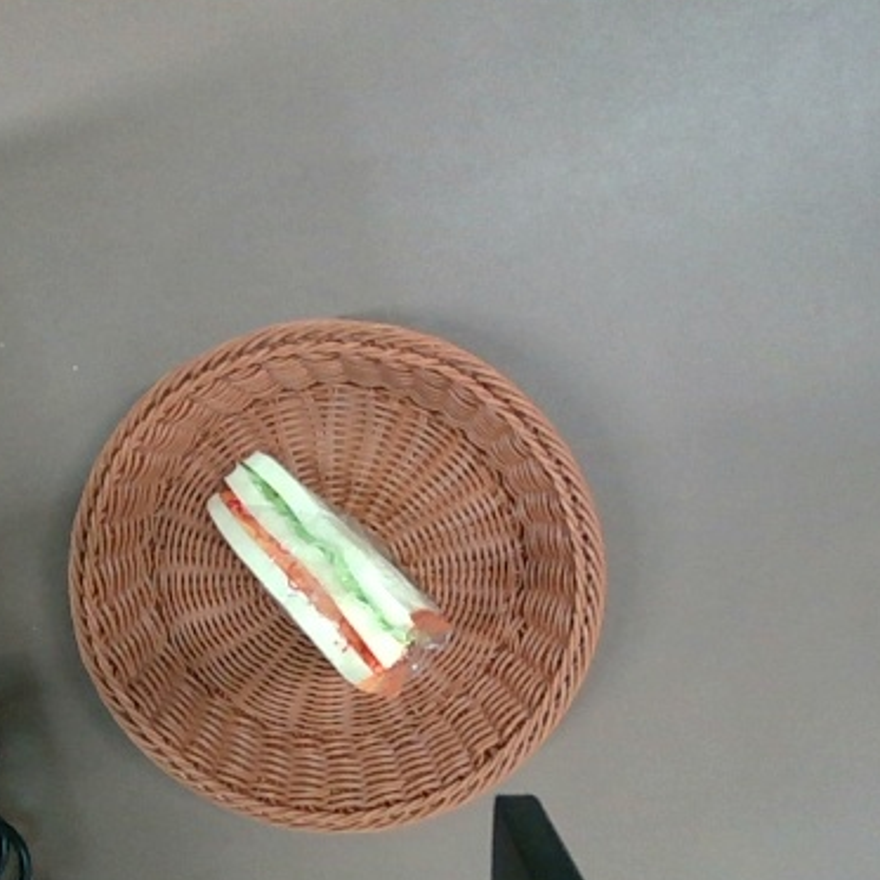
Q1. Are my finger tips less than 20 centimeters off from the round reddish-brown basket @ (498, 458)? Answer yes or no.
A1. No

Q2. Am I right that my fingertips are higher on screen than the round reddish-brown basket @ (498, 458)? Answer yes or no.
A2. No

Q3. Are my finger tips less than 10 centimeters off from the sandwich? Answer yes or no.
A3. No

